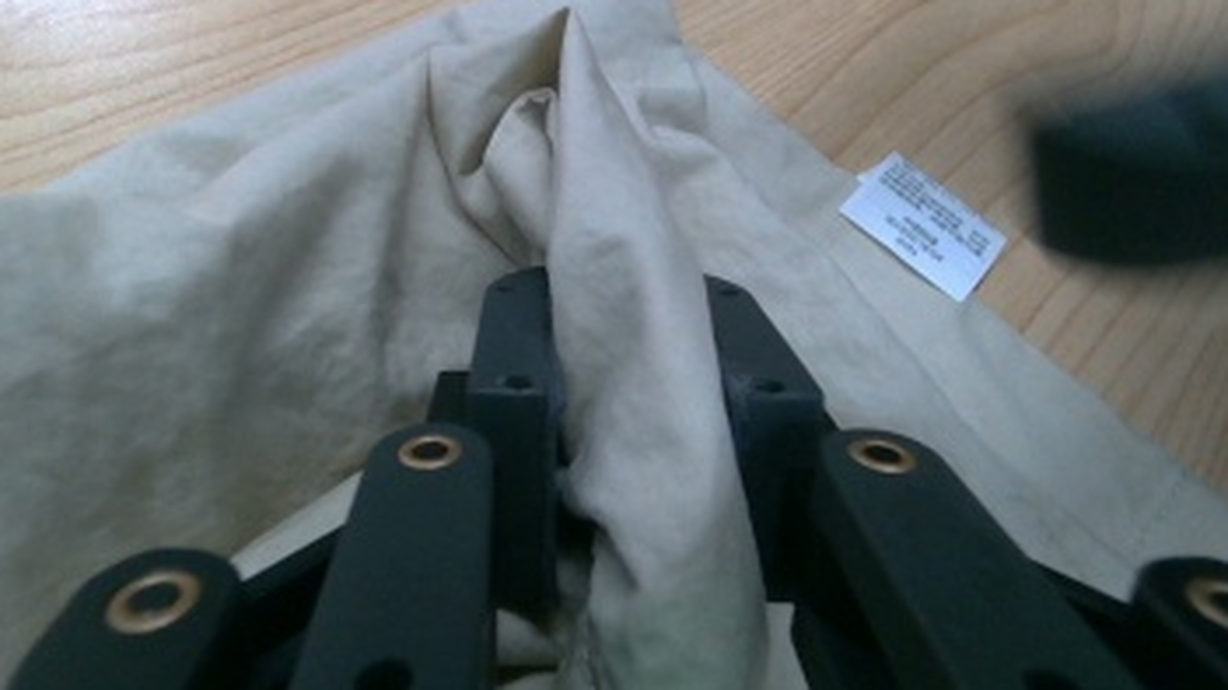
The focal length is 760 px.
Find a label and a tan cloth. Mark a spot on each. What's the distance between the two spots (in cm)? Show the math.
Label: pixel (925, 222), depth ≈ 14.3 cm
Tan cloth: pixel (162, 330), depth ≈ 8.6 cm
Offset in the image plane ≈ 11.6 cm
Depth offset = 14.3 - 8.6 = 5.7 cm
Distance = √(offset in the image plane² + depth offset²) = √(11.6² + 5.7²) = 12.9 cm
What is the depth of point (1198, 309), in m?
0.14
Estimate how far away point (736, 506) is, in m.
0.07
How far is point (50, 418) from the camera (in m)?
0.08
